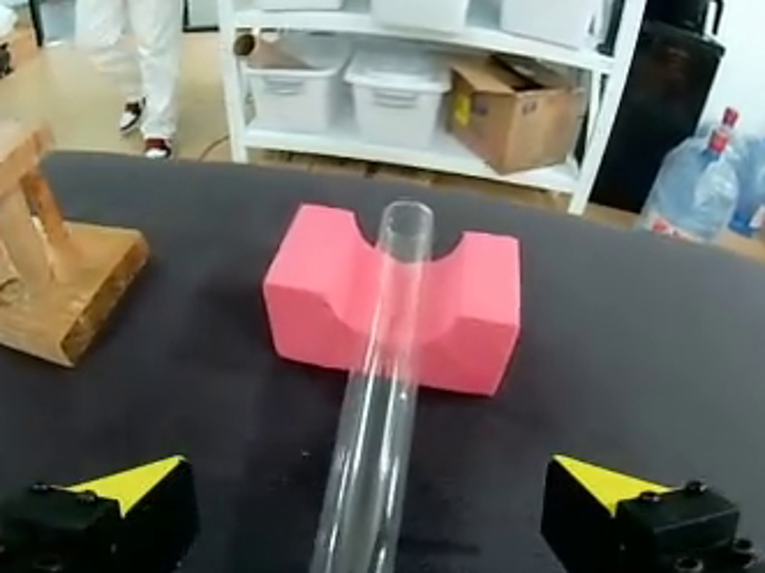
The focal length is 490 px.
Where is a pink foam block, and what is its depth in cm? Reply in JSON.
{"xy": [461, 322], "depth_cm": 14.3}
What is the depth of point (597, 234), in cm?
24.4
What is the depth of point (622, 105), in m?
1.360
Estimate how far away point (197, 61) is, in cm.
252.6
